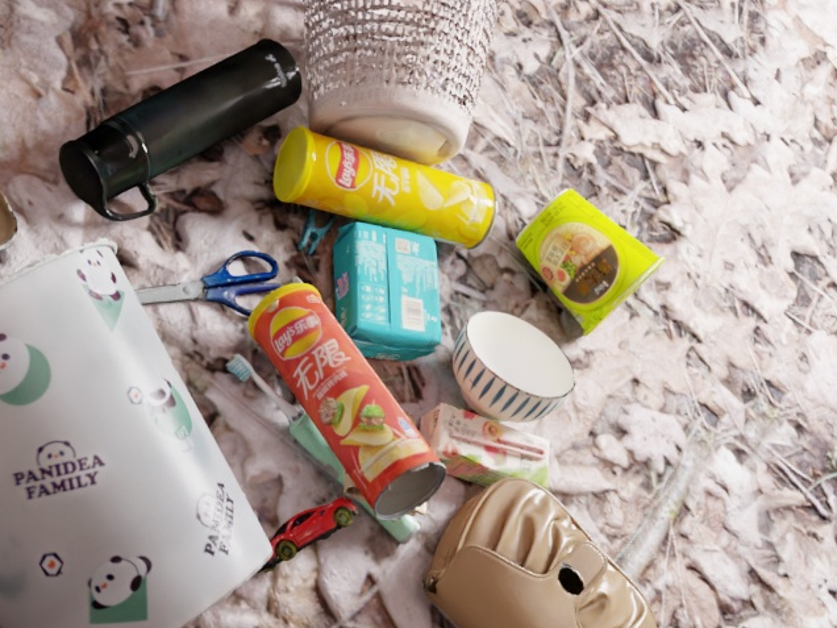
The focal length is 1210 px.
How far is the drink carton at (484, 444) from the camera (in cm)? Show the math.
Opposite edges: (419, 428), (548, 476)
Real size across the line of sight: about 12.7 cm
Apparent size = sqrt((548 - 419)^2 + (476 - 428)^2) = 138 px
Depth = focal length * real size / apparent size = 1210 * 12.7 / 138 = 111.4 cm
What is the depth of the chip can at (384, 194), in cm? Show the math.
Opposite edges: (274, 160), (491, 226)
Real size across the line of sight: about 21.7 cm
Apparent size = sqrt((491 - 274)^2 + (226 - 160)^2) = 227 px
Depth = focal length * real size / apparent size = 1210 * 21.7 / 227 = 115.7 cm
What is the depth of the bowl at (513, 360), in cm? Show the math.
Opposite edges: (452, 368), (572, 368)
Real size across the line of sight: about 11.3 cm
Apparent size = 572 - 452 = 120 px
Depth = focal length * real size / apparent size = 1210 * 11.3 / 120 = 113.9 cm
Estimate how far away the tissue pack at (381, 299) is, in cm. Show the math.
Opposite edges: (385, 227), (385, 358)
Real size across the line of sight: about 12.4 cm
Apparent size = 358 - 227 = 131 px
Depth = focal length * real size / apparent size = 1210 * 12.4 / 131 = 114.5 cm
